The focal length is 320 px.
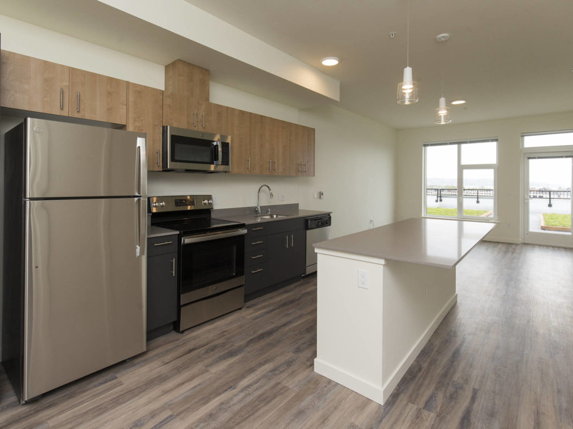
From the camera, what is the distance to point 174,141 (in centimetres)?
287

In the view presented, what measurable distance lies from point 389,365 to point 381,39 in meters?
2.96

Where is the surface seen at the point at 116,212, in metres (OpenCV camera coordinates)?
(-1.17, -0.01, 2.14)

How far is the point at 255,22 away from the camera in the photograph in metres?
2.88

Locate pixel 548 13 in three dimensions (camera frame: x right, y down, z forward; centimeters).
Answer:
(224, -173, 282)

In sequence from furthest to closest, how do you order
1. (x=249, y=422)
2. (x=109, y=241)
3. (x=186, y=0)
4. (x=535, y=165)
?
(x=535, y=165), (x=186, y=0), (x=109, y=241), (x=249, y=422)

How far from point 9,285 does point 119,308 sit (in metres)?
0.73

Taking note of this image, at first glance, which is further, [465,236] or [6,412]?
[465,236]

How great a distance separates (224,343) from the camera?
8.60ft

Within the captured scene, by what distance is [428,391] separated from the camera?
206 centimetres

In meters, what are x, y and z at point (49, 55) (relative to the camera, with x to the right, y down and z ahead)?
(-1.87, -1.25, 2.44)

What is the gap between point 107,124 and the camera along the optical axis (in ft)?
8.42

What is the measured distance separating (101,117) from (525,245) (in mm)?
8254

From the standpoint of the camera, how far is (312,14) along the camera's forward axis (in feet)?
9.02

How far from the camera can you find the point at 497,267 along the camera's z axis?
205 inches

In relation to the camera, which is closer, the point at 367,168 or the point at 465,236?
the point at 465,236

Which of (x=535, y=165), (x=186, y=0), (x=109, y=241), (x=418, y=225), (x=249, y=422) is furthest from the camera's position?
(x=535, y=165)

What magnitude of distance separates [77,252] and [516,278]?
208 inches

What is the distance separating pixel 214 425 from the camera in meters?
1.73

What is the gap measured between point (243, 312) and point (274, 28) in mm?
2790

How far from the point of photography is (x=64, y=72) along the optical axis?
7.30 ft

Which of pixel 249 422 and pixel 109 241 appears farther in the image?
pixel 109 241

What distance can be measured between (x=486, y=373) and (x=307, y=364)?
49.0 inches
